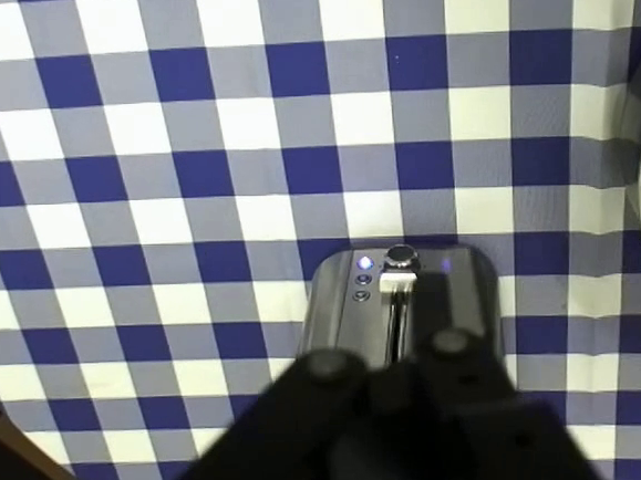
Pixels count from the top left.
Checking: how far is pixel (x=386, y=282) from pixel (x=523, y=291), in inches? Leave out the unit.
5.3
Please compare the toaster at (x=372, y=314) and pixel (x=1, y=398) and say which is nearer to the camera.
toaster at (x=372, y=314)
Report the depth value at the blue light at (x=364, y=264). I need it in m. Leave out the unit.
0.609
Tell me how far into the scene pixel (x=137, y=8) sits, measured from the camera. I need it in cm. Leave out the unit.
58.2
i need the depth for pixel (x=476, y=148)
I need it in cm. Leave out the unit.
59.0
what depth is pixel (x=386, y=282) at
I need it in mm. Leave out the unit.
581
